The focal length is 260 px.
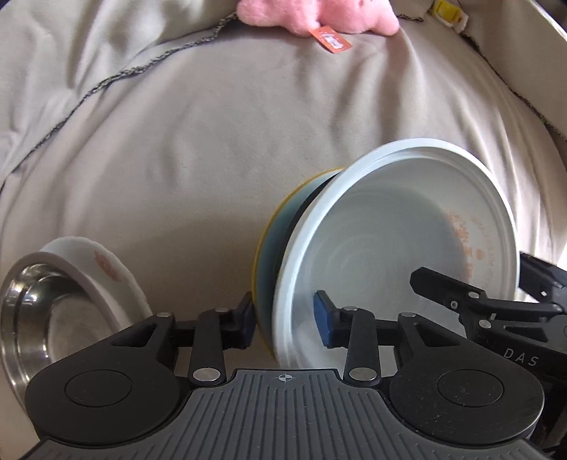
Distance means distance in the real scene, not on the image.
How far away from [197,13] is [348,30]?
0.206 metres

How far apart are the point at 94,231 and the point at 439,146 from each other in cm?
27.7

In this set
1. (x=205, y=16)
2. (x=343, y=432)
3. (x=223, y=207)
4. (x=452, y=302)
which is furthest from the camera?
(x=205, y=16)

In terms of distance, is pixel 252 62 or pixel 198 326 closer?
pixel 198 326

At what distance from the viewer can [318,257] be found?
0.146 m

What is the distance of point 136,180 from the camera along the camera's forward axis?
0.222m

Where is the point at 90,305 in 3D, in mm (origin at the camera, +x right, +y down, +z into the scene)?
(-163, 61, 174)

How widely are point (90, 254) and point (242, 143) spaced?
0.547 ft

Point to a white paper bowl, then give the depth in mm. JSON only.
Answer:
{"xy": [396, 243], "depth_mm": 149}

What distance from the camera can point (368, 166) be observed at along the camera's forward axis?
102 millimetres

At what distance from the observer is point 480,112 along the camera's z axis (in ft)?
0.908

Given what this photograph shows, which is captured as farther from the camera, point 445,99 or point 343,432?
point 445,99

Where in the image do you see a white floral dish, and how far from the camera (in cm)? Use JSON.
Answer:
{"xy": [103, 268], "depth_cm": 17.4}

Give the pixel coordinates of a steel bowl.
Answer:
[32,318]

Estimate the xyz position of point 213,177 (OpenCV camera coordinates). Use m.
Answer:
(-0.063, -0.049, 0.227)

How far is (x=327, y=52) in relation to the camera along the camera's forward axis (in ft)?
0.871

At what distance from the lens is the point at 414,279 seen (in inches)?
5.68

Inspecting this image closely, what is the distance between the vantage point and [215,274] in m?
0.209

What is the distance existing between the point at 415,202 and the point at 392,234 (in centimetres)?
2.4

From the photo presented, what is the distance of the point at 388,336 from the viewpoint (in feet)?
0.289
